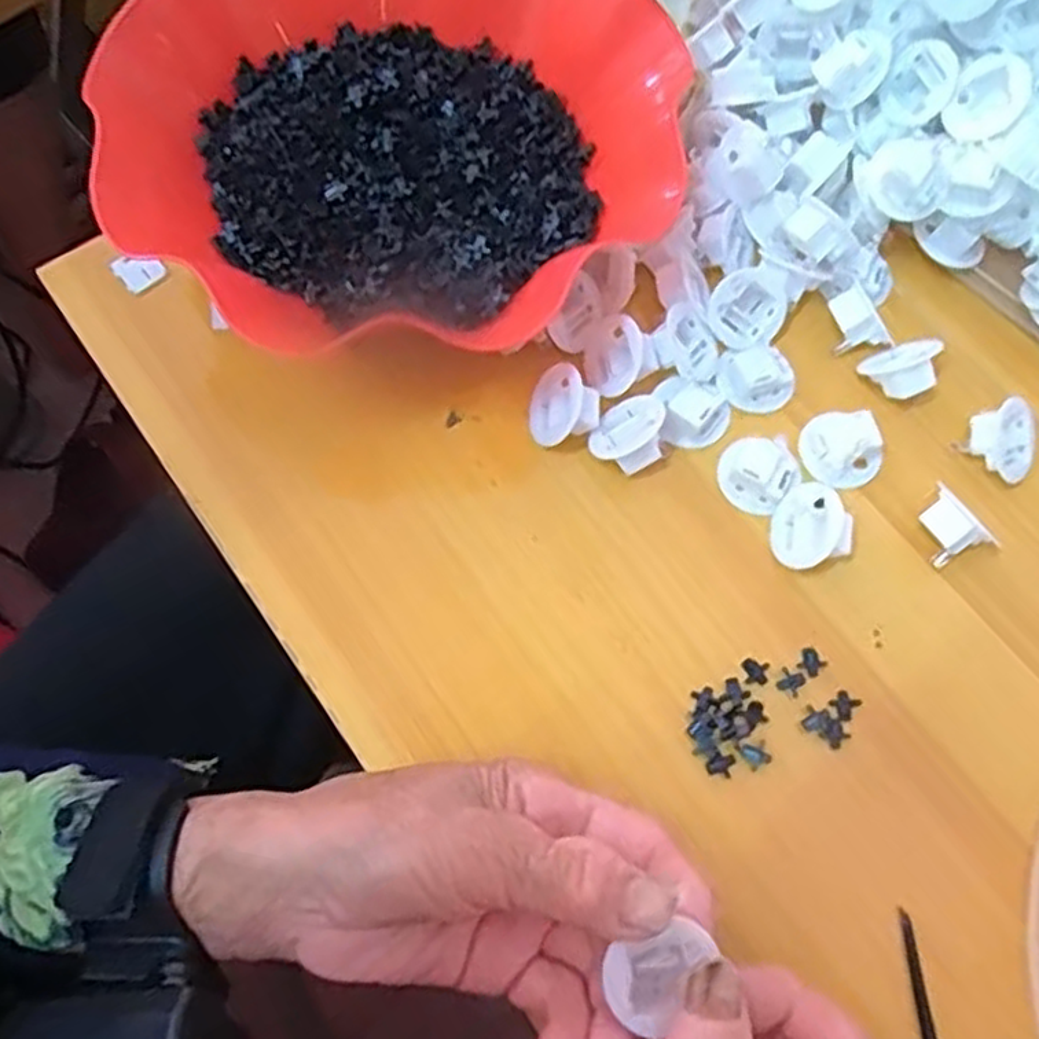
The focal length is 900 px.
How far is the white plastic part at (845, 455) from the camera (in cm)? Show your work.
Endpoints: (797, 449), (883, 449)
True size ≈ 3.4 cm
Size in pixels = 883 − 797 = 86 px
Depth = focal length × true size ÷ size in pixels = 900 × 3.4 ÷ 86 = 35.6 cm
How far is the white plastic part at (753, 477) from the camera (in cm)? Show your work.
Endpoints: (716, 477), (801, 477)
True size ≈ 3.3 cm
Size in pixels = 801 − 716 = 85 px
Depth = focal length × true size ÷ size in pixels = 900 × 3.3 ÷ 85 = 34.9 cm
